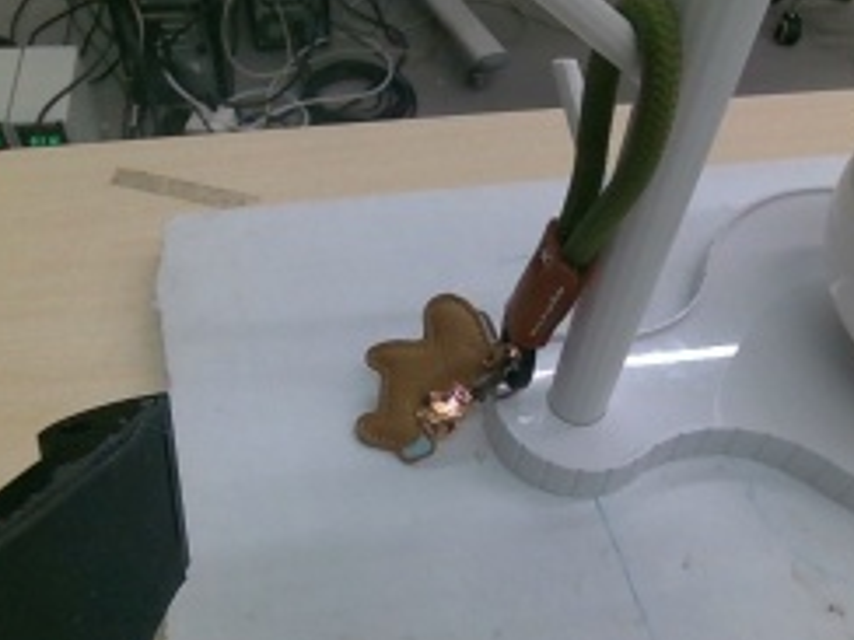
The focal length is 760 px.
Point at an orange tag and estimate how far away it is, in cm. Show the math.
Location: (547, 288)
Opposite edges: (522, 276), (572, 301)
Size in the image = √((572 - 522)² + (301 - 276)²) = 56 px
Actual size ≈ 1.5 cm
Distance = focal length · actual size / size in the image = 760 · 1.5 / 56 = 20.4 cm
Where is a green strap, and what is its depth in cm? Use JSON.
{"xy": [596, 208], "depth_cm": 18.0}
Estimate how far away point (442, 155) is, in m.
0.381
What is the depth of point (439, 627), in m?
0.220
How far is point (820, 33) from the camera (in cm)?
180.0
